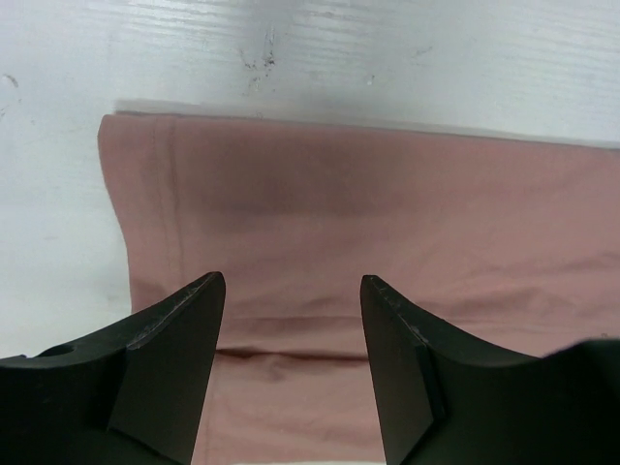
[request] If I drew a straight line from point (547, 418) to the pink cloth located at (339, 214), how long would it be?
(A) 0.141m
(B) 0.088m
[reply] A
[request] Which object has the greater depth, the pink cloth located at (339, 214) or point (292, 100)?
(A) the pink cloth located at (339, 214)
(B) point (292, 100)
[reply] A
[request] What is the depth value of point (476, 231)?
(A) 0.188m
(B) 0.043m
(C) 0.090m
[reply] A
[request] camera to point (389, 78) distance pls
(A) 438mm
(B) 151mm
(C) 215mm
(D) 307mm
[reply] B
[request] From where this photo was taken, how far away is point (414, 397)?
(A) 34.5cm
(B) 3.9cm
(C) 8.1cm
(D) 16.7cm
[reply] C
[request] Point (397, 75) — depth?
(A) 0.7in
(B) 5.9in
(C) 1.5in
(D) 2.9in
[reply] B
